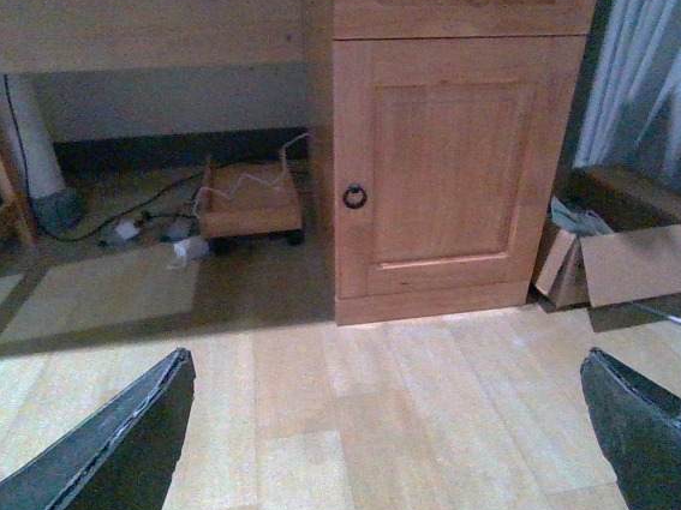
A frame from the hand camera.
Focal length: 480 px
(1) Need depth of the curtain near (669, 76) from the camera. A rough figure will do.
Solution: 99 cm
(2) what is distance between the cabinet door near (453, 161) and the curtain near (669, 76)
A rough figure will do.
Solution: 56 cm
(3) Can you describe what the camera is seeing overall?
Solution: The view is low over a pale wood-look floor, facing a desk with a cupboard section. Under the desk on the left are loose cables and a small low stand, and on the right there is an open box near a pale curtain. Two dark gripper fingers show at the lower left and right edges.
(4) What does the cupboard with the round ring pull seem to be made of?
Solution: Light brown wood
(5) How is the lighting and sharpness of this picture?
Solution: The picture is a bit dim, grainy and soft, with the area under the desk in shadow.
